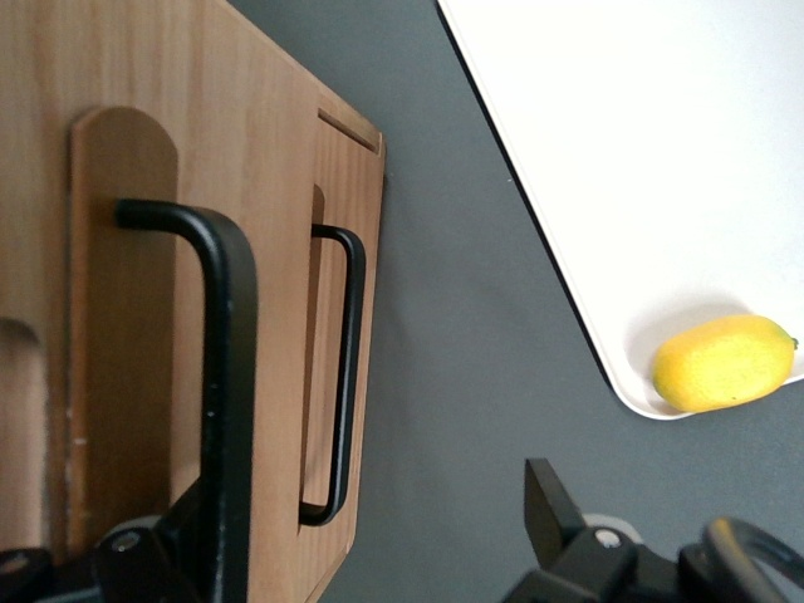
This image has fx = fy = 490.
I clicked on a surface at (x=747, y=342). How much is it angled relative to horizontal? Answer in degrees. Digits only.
28
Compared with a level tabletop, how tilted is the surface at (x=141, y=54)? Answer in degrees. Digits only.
89
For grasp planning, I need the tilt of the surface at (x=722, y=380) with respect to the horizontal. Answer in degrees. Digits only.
2
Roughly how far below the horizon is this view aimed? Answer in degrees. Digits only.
73
